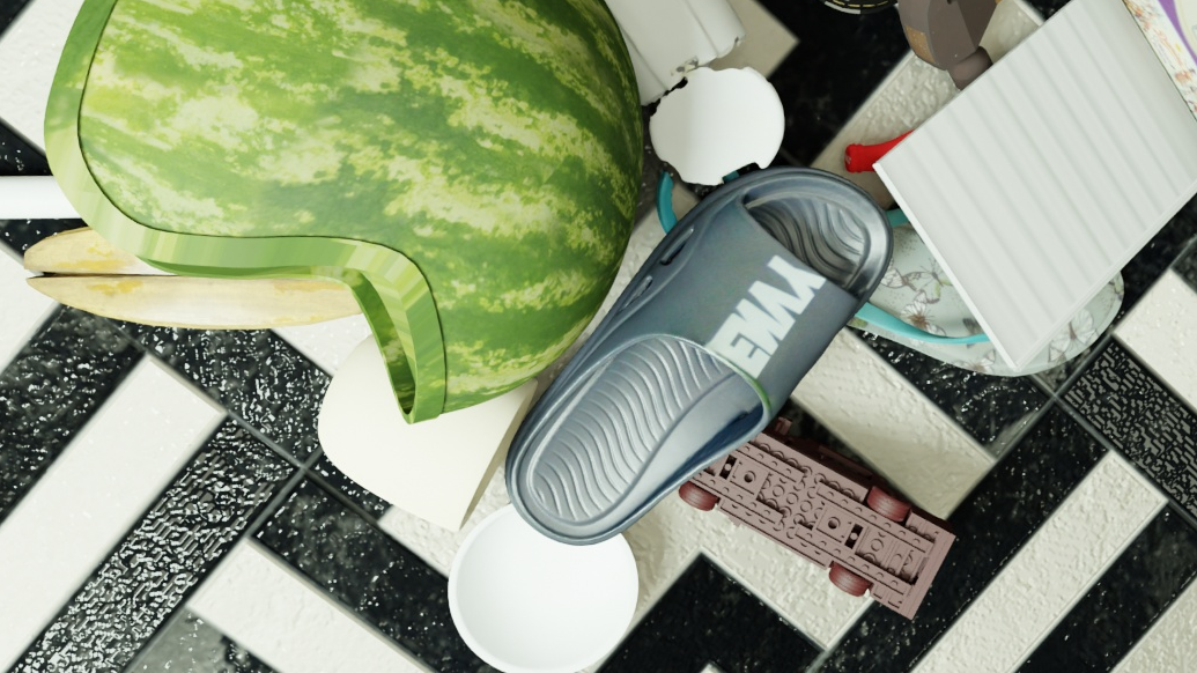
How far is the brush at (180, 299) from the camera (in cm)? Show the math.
Edge pixels: (29, 248), (351, 316)
Actual size across the line of sight ≈ 18.5 cm
Apparent size = √((351 - 29)² + (316 - 248)²) = 329 px
Focal length ≈ 1060 px
Depth = focal length · actual size / apparent size = 1060 · 18.5 / 329 = 59.6 cm
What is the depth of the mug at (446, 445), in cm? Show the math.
Edge pixels: (334, 374), (503, 459)
Actual size across the line of sight ≈ 10.6 cm
Apparent size = √((503 - 334)² + (459 - 374)²) = 189 px
Depth = focal length · actual size / apparent size = 1060 · 10.6 / 189 = 59.4 cm
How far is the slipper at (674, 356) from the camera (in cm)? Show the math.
Edge pixels: (838, 178), (547, 537)
Actual size across the line of sight ≈ 24.9 cm
Apparent size = √((838 - 547)² + (537 - 178)²) = 462 px
Depth = focal length · actual size / apparent size = 1060 · 24.9 / 462 = 57.1 cm
